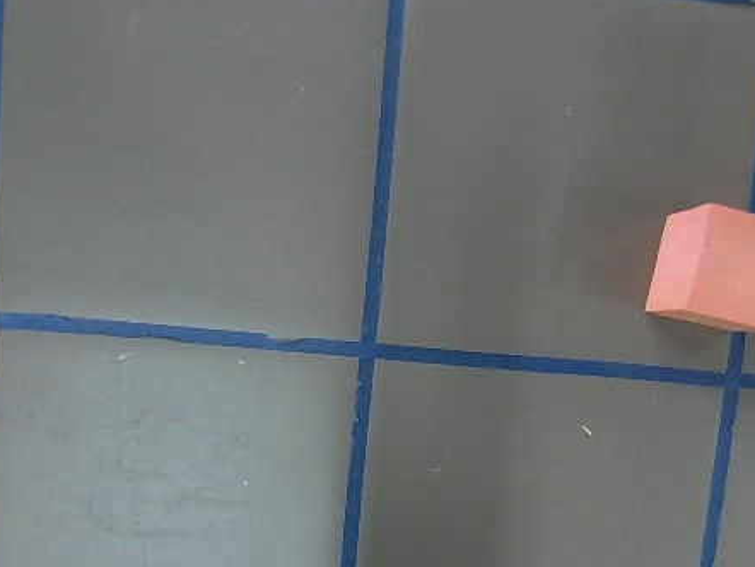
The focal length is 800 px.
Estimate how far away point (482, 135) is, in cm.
49.6
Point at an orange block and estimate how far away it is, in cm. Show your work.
Pixel: (725, 267)
Endpoints: (712, 325), (739, 210)
Span in pixels = sqrt((739 - 712)^2 + (325 - 210)^2) = 118 px
Actual span ≈ 6.6 cm
Depth = focal length * actual span / span in pixels = 800 * 6.6 / 118 = 44.7 cm
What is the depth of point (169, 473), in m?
0.510
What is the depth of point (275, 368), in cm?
50.6
